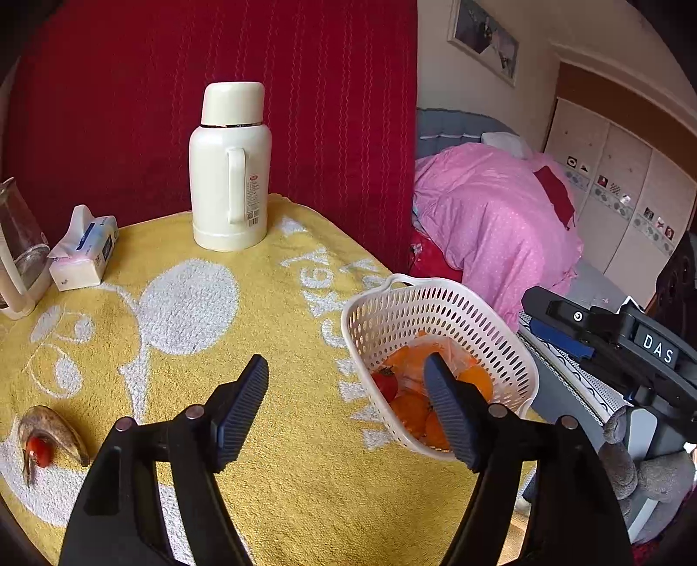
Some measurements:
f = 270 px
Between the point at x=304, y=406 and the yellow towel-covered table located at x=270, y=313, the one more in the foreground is the point at x=304, y=406.
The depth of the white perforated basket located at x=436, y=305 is 287 mm.
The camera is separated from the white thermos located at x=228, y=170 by 290 mm.
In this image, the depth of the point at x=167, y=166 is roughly 642 mm.
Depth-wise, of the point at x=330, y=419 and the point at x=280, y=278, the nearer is the point at x=330, y=419.
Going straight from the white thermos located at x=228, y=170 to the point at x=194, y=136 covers 77 mm.
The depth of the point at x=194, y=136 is 273 mm.
